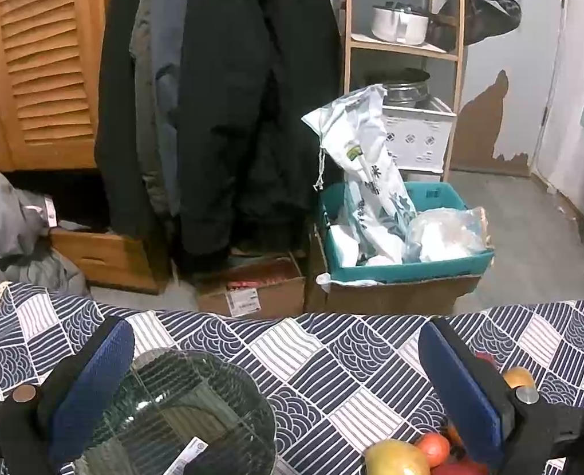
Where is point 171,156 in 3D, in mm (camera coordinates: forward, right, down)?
(616, -224, -151)

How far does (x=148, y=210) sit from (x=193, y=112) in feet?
0.847

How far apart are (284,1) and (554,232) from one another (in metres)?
1.556

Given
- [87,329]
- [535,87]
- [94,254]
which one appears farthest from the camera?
[535,87]

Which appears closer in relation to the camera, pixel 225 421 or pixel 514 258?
pixel 225 421

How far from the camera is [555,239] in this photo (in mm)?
1300

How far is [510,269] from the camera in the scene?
45.91 inches

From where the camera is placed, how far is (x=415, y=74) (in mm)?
879

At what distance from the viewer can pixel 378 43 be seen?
72.2 centimetres

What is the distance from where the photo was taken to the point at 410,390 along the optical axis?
0.422 metres

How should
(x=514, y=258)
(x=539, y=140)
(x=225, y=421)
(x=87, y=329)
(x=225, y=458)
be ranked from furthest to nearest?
(x=539, y=140), (x=514, y=258), (x=87, y=329), (x=225, y=421), (x=225, y=458)

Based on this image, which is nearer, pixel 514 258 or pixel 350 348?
pixel 350 348

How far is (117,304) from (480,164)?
1872 mm

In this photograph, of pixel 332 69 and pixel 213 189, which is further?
pixel 332 69

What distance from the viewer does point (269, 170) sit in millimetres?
727

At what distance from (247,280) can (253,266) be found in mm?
49

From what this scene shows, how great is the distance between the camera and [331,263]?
26.16 inches

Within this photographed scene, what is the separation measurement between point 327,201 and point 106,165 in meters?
0.491

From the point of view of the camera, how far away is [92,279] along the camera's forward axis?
3.147 ft

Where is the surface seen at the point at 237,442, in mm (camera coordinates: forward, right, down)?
(362, -61, 244)

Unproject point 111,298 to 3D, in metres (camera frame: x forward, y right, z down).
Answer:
(0.973, -0.554, 0.196)

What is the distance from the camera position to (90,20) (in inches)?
20.58

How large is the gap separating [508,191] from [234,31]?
1665 millimetres
